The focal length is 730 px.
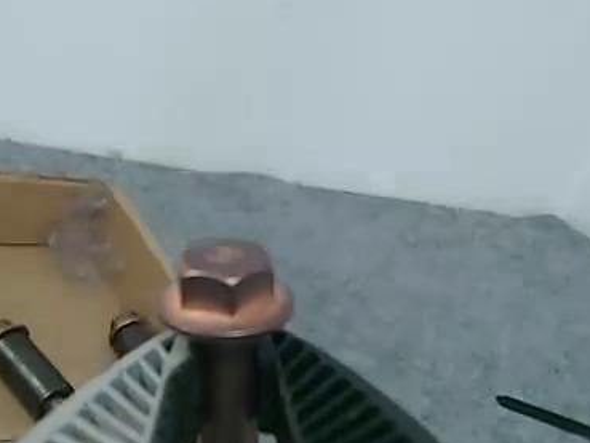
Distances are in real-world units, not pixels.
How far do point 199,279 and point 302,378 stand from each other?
0.071 feet

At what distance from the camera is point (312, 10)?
583 mm

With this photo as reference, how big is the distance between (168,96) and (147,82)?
0.074 ft

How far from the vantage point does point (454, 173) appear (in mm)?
782

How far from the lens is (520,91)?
2.448 ft

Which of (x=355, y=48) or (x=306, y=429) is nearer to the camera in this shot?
(x=306, y=429)

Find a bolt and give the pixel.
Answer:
(226,295)

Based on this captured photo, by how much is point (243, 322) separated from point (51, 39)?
0.46 metres

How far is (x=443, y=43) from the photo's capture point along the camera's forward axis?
2.172 feet

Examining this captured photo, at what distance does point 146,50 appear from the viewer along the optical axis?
0.54m

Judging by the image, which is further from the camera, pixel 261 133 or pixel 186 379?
pixel 261 133

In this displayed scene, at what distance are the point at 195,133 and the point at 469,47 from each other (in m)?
0.27

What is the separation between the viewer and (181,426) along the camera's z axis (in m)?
0.11

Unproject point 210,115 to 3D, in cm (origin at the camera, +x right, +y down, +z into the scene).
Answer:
(-7.1, -8.8, 60.5)

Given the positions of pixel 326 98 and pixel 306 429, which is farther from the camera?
pixel 326 98

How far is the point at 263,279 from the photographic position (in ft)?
0.37

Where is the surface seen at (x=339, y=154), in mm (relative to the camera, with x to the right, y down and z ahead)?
(43, -64, 695)

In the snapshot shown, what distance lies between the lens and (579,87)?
77.9cm
